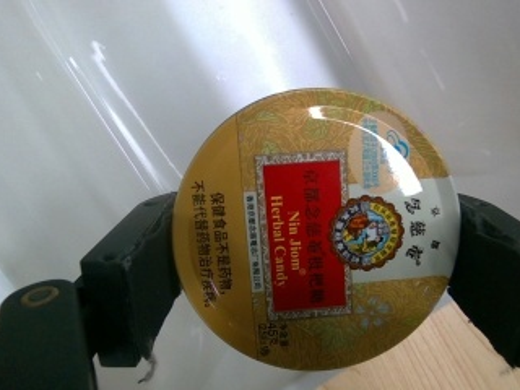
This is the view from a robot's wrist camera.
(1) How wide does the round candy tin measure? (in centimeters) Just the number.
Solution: 6.8
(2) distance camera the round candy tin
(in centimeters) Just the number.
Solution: 8.2
